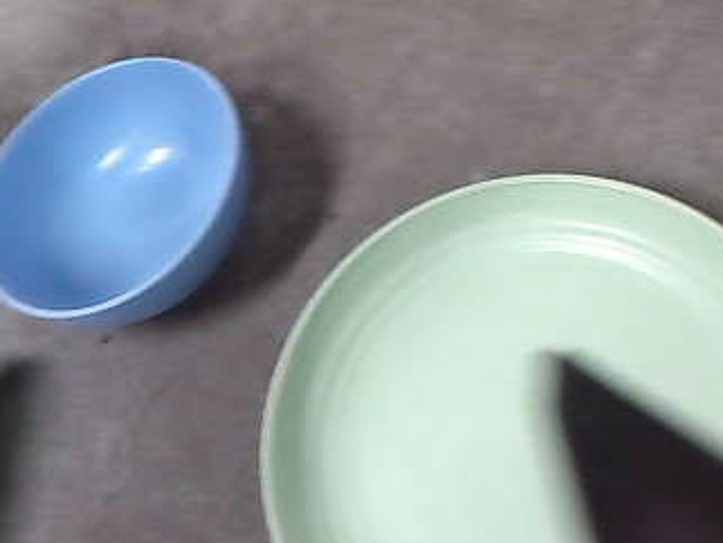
From the camera's view, compared with the green plate @ [421, 505], is the blue bowl @ [113, 196] right or left?
Left
Assess: does a 8 cm forward motion of the gripper leave the fingertips short of the green plate @ [421, 505]? Answer yes or no.
Yes
To head to the blue bowl @ [113, 196], should the green plate @ [421, 505] move down or up in the image?
Up
